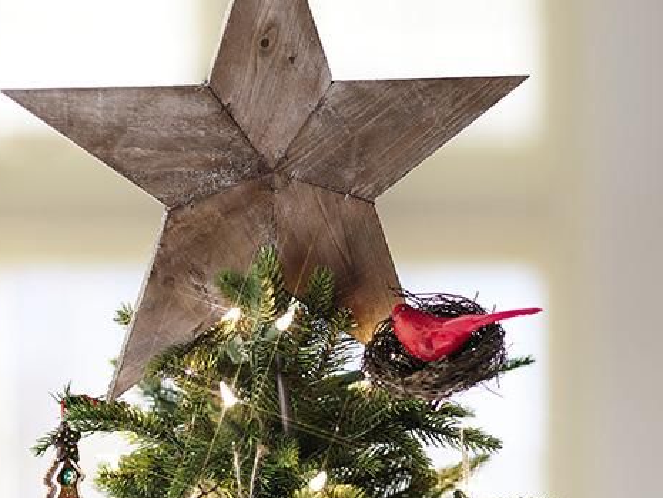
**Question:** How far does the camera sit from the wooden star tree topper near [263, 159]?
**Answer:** 121.6 cm

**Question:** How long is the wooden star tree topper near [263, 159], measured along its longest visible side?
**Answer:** 37.6 cm

